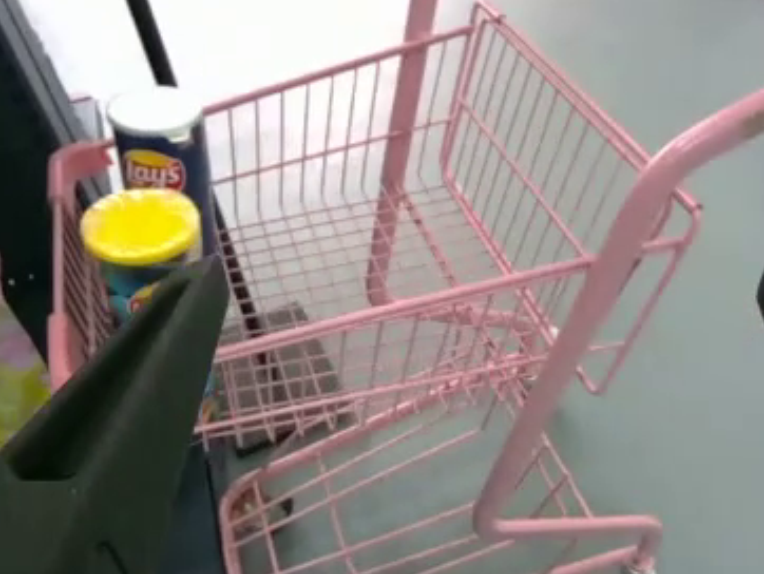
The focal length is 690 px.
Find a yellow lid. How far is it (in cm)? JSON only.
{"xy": [140, 226], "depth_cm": 42.0}
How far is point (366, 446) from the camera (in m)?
1.193
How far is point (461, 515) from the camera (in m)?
1.119
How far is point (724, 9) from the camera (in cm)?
250.8
